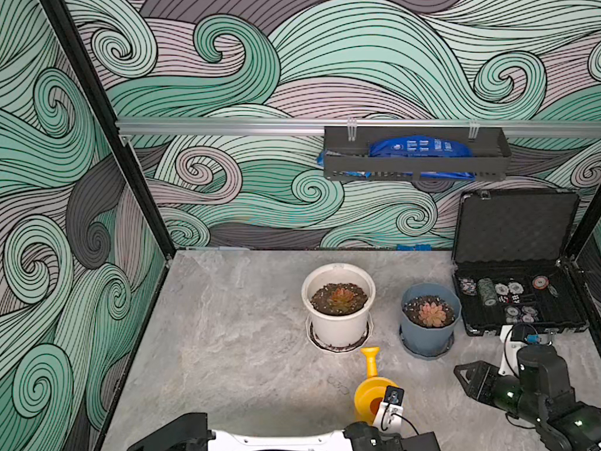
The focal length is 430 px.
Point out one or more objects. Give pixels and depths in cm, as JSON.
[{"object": "blue-grey flower pot", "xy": [424, 342], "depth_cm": 98.2}, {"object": "red-green succulent", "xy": [339, 299], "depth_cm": 98.0}, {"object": "white flower pot", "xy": [339, 299], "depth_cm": 98.0}, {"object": "blue object in basket", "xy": [410, 146], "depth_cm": 94.3}, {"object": "blue-grey pot saucer", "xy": [450, 345], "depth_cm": 102.4}, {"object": "black tool case", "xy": [509, 272], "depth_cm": 113.8}]
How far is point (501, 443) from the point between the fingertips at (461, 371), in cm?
20.0
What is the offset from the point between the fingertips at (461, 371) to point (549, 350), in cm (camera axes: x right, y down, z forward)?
8.7, -6.7, -18.0
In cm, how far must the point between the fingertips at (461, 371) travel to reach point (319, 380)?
32.8
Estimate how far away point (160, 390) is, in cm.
95.0
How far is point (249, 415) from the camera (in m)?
0.917
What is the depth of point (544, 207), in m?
1.073
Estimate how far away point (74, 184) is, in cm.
86.0
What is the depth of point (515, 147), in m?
1.029
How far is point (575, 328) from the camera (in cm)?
103.0
